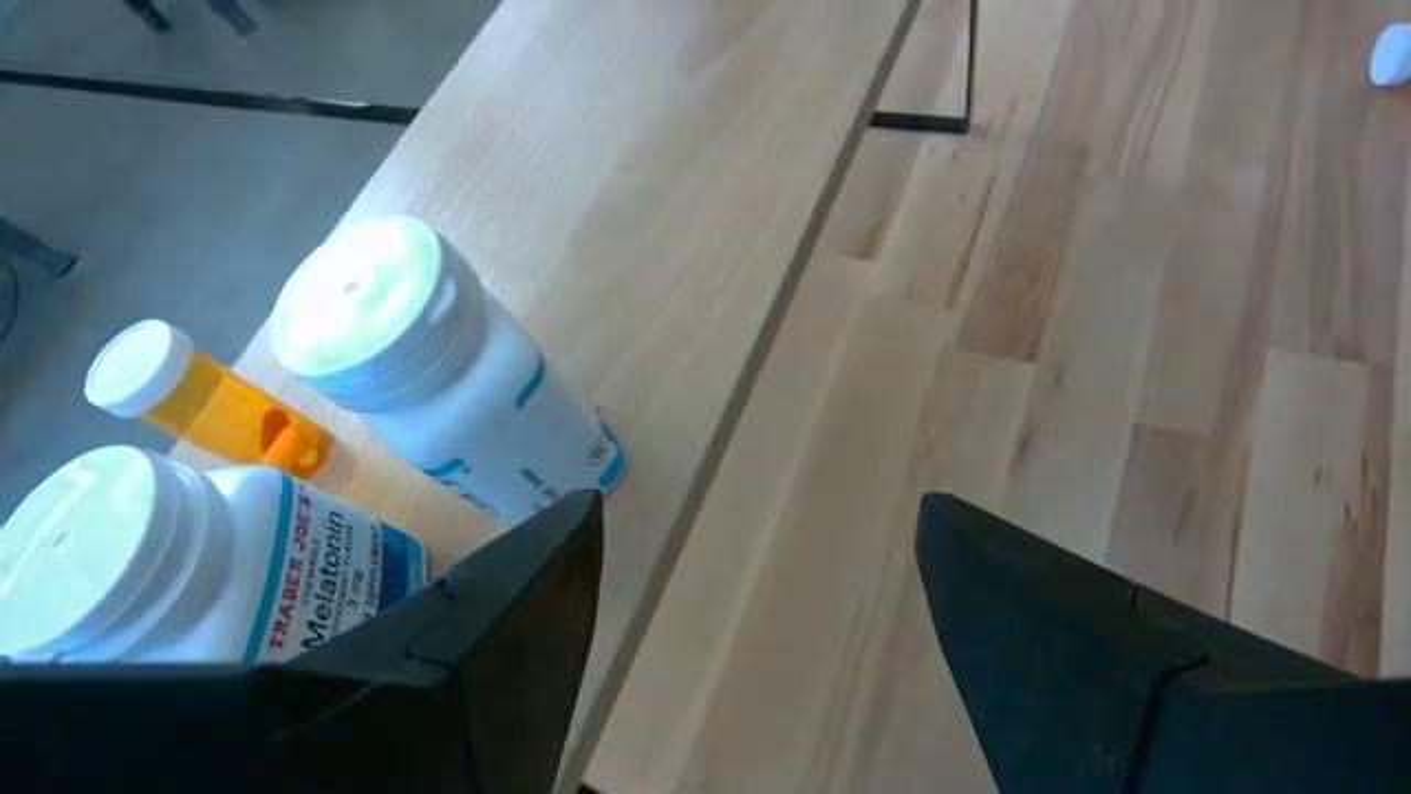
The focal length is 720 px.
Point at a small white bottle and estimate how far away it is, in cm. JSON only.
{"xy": [393, 334], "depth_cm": 13.1}
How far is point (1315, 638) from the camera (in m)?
0.256
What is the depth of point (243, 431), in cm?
21.2
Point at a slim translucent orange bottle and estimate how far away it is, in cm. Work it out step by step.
Pixel: (159, 382)
Endpoints: (195, 444), (226, 367)
Apparent span = √((226 - 195)² + (444 - 367)²) = 83 px
Physical span ≈ 2.3 cm
Depth = focal length · physical span / apparent span = 720 · 2.3 / 83 = 20.0 cm
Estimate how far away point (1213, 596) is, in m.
0.270
